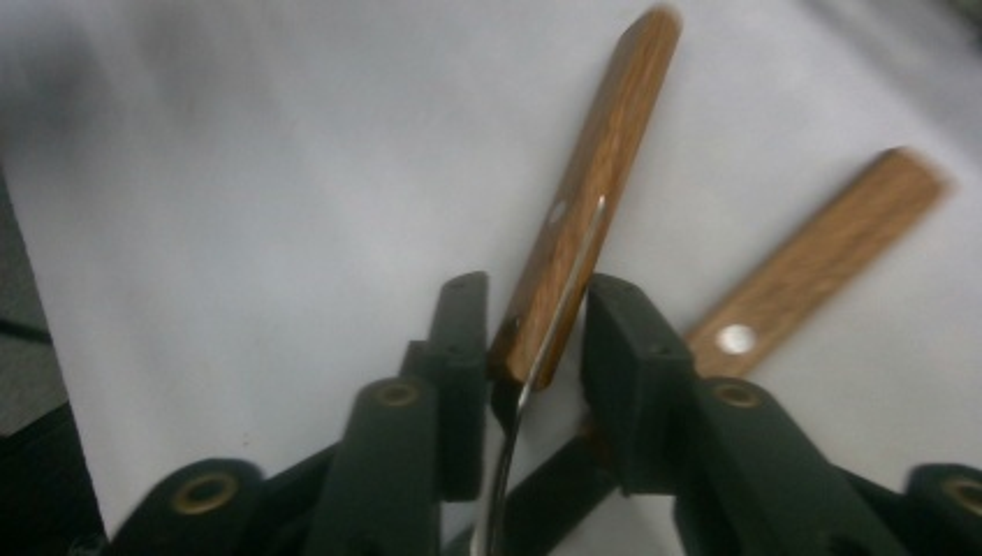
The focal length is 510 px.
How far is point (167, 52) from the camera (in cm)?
14.8
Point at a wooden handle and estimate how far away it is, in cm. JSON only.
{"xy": [895, 191], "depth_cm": 10.7}
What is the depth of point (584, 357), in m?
0.089
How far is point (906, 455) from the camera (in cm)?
10.4
